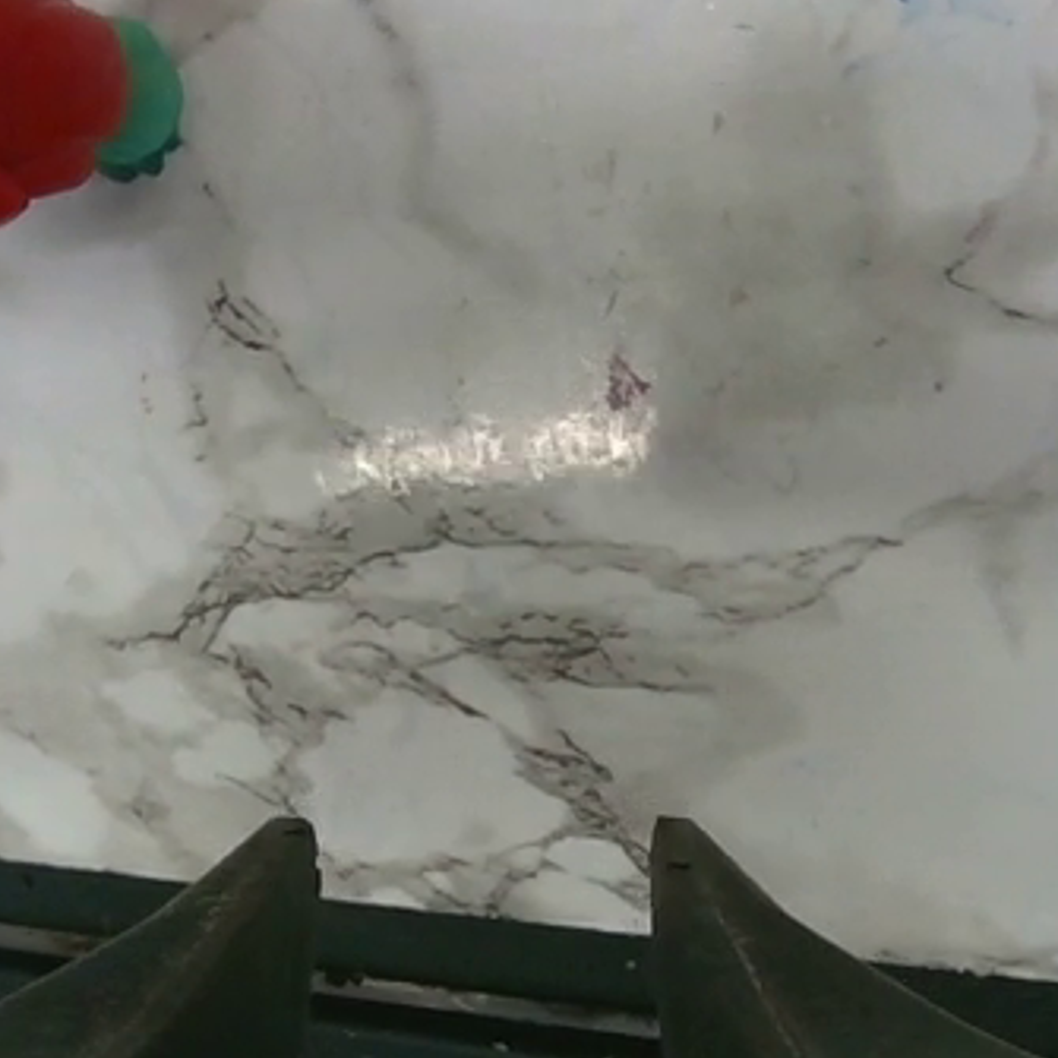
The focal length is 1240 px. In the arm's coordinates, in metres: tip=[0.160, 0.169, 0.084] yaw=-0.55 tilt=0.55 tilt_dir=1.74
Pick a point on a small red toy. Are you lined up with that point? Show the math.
Small red toy: at (1, 93)
Going straight down, the gripper lands at: (658, 615)
Offset right in the picture ≈ -0.079 m
Offset up in the picture ≈ 0.082 m
Picture right, in the arm's axes = (cos(yaw), sin(yaw)) = (cos(-0.55), sin(-0.55)) = (0.853, -0.523)
Picture up, in the arm's axes = (-sin(yaw), cos(yaw)) = (0.523, 0.853)
Move = offset right · picture right + offset up · picture up = -0.079 · (0.853, -0.523) + 0.082 · (0.523, 0.853) = (-0.025, 0.111) m
Goal = tip + move = (0.160, 0.169) + (-0.025, 0.111) = (0.135, 0.280) m
Distance to move = √((-0.025)² + 0.111²) = 0.114 m
Lined up (within 0.02 m)? 0.114 ≥ 0.02, so no
